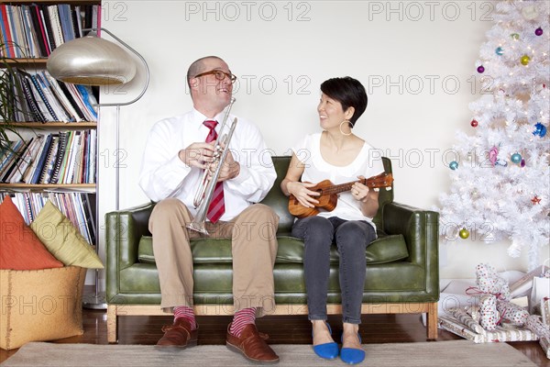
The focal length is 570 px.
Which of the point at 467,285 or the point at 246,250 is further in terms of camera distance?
the point at 467,285

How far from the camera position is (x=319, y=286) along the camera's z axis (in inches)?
90.8

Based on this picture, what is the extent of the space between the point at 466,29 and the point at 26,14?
2709 mm

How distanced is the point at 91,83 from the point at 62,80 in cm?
16

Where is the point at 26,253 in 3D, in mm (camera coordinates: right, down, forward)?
(-1073, 302, 2465)

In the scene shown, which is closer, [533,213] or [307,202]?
[307,202]

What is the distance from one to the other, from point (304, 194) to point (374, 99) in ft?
4.02

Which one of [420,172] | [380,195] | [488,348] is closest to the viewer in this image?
[488,348]

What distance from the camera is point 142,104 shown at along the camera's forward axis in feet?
11.5

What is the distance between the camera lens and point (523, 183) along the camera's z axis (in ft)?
10.2

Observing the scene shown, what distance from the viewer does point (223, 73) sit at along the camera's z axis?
9.01 feet

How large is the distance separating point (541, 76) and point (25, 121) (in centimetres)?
300

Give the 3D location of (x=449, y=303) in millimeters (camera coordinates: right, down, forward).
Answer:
(896, 614, 2934)

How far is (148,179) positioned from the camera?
2.63m

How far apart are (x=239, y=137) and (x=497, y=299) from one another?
146 centimetres

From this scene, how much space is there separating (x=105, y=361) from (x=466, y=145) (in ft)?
7.31

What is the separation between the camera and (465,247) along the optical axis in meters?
3.66

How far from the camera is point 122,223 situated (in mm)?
2434

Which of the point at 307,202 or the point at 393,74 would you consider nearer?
the point at 307,202

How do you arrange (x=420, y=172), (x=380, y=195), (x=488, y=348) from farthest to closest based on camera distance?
1. (x=420, y=172)
2. (x=380, y=195)
3. (x=488, y=348)

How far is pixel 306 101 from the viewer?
353 cm

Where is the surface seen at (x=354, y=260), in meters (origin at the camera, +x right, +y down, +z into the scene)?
(0.32, 0.31, 2.30)

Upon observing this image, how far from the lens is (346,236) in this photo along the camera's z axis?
2.33m
